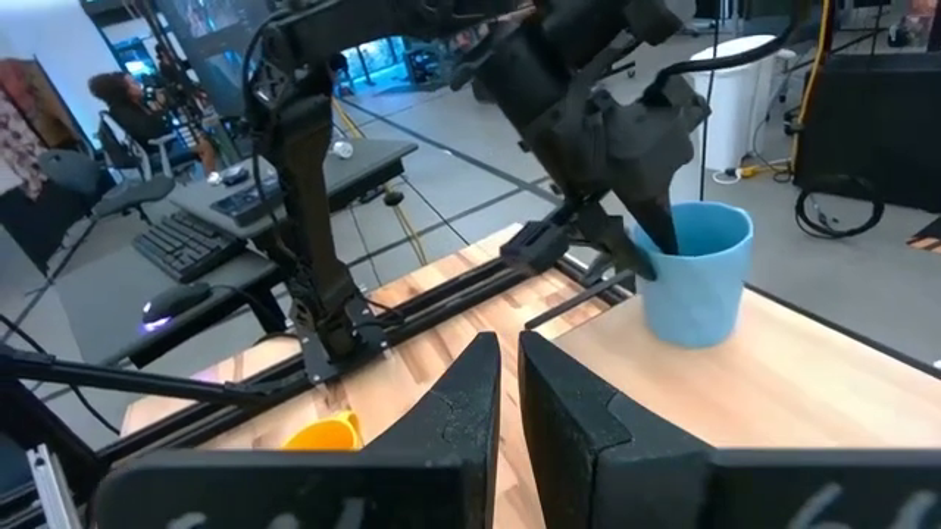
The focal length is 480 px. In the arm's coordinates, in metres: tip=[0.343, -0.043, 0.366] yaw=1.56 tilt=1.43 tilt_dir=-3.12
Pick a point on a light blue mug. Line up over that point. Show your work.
Light blue mug: pixel (691, 300)
Going straight down, the gripper lands: below the picture
Offset right in the picture ≈ 0.127 m
Offset up in the picture ≈ 0.227 m
Picture right, in the arm's axes = (cos(yaw), sin(yaw)) = (cos(1.56), sin(1.56)) = (0.011, 1.000)
Picture up, in the arm's axes = (-sin(yaw), cos(yaw)) = (-1.000, 0.011)
Move = offset right × picture right + offset up × picture up = 0.127 × (0.011, 1.000) + 0.227 × (-1.000, 0.011) = (-0.226, 0.129) m
Target = tip + move = (0.343, -0.043) + (-0.226, 0.129) = (0.117, 0.086) m
Distance to move = √((-0.226)² + 0.129²) = 0.260 m
Already lined up (within 0.02 m)? 0.260 ≥ 0.02, so no
